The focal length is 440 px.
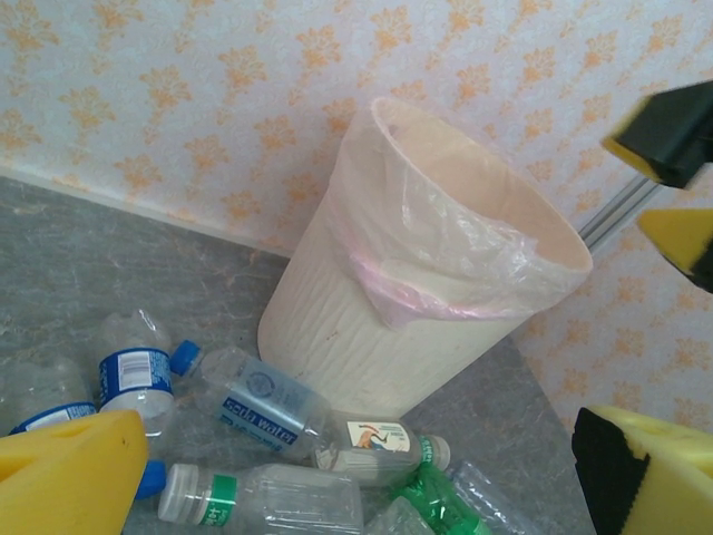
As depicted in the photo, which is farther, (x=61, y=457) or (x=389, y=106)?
(x=389, y=106)

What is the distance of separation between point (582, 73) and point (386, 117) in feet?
1.176

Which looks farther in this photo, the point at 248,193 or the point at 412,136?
the point at 248,193

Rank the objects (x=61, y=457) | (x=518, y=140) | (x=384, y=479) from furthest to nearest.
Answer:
(x=518, y=140) > (x=384, y=479) > (x=61, y=457)

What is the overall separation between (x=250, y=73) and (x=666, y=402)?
78.9 centimetres

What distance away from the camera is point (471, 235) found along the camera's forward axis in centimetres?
31.1

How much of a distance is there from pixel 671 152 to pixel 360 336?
0.870 ft

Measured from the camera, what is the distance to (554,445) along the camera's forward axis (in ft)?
2.291

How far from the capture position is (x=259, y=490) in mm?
344

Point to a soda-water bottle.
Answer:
[263, 404]

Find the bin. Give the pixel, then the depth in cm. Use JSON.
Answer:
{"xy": [368, 328], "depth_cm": 39.3}

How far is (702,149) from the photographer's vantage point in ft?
0.803

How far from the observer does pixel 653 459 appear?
6.9cm

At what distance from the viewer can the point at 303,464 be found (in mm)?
434

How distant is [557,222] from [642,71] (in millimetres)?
356

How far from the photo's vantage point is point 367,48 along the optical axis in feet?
1.784

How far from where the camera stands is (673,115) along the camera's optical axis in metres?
0.253

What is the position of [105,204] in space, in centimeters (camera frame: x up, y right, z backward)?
(8.3, -31.9, -56.5)

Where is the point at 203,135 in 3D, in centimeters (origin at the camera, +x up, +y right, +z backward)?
(17.4, -19.3, -57.0)
